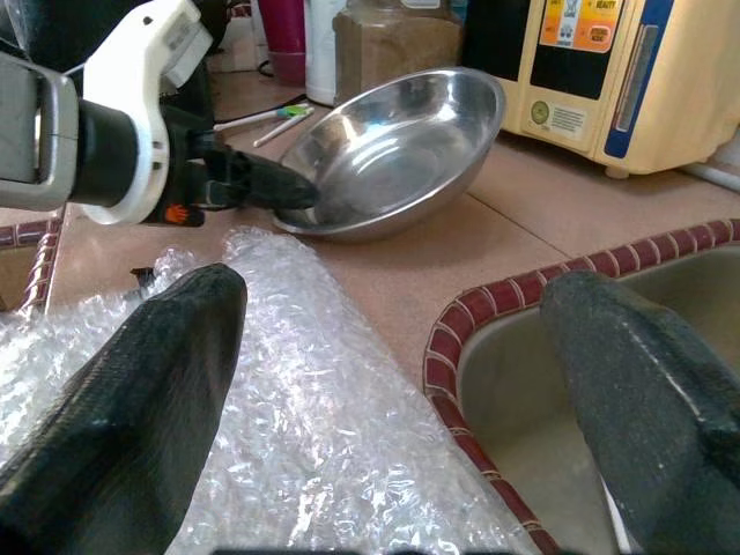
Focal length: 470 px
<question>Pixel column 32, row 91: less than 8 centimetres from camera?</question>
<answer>nope</answer>
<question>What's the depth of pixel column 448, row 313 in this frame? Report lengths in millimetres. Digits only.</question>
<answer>231</answer>
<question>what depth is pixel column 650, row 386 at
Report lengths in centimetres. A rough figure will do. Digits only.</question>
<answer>6</answer>
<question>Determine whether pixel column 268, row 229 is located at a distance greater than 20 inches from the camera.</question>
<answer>nope</answer>
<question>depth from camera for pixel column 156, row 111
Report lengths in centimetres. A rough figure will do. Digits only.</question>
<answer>22</answer>
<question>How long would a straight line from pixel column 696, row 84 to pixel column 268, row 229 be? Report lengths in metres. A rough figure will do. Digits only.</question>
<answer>0.31</answer>
